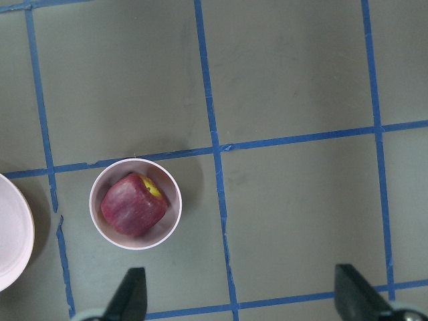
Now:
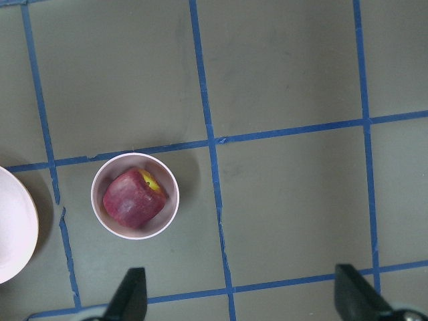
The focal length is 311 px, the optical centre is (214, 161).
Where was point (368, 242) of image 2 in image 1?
[381, 257]
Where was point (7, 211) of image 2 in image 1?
[3, 219]
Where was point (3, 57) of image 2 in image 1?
[5, 61]
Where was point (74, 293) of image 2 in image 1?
[70, 307]
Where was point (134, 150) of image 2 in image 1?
[135, 157]
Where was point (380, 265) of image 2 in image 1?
[395, 282]
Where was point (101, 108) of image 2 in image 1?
[103, 113]
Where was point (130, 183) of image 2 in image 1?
[129, 187]
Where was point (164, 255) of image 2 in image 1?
[165, 268]
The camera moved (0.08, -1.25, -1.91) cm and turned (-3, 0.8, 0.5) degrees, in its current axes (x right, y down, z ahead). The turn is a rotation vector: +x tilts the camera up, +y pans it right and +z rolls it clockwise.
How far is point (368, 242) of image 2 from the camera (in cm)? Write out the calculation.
Same point in image 1: (381, 257)
Lens distortion: small
Without the rotation = (381, 257) rotated by (3, -0.8, -0.5) degrees = (374, 237)
Parallax in x = 374 − 368 = 6 px, too small to triangulate
Estimated depth ≈ 49.0 cm
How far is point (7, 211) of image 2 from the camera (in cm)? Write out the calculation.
Same point in image 1: (3, 219)
Lens distortion: small
Without the rotation = (3, 219) rotated by (3, -0.8, -0.5) degrees = (-1, 205)
Parallax in x = -1 − 7 = -8 px, too small to triangulate
Estimated depth ≈ 47.1 cm
